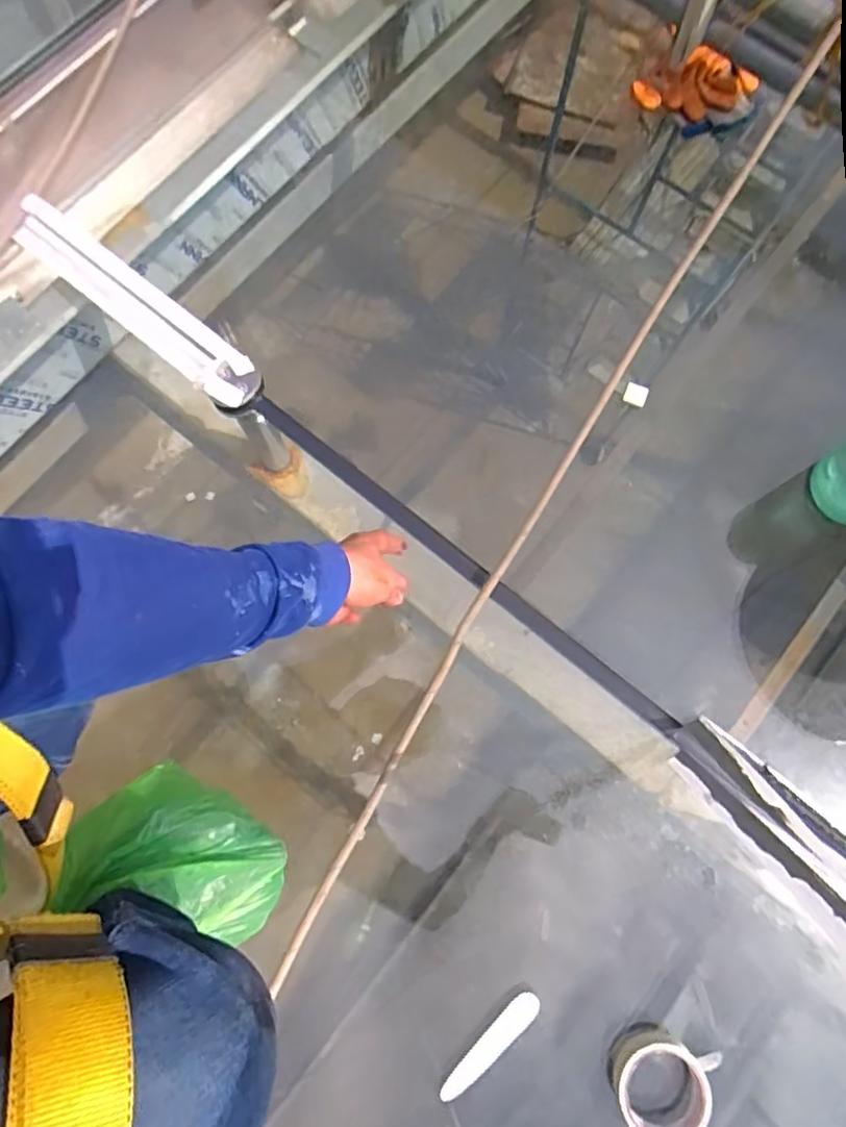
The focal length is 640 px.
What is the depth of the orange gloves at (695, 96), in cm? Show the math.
Edges: (657, 67), (746, 121)
Physical size ≈ 14.9 cm
Size in the image = √((746 − 657)² + (121 − 67)²) = 104 px
Distance from the camera = focal length × physical size / size in the image = 640 × 14.9 / 104 = 91.7 cm
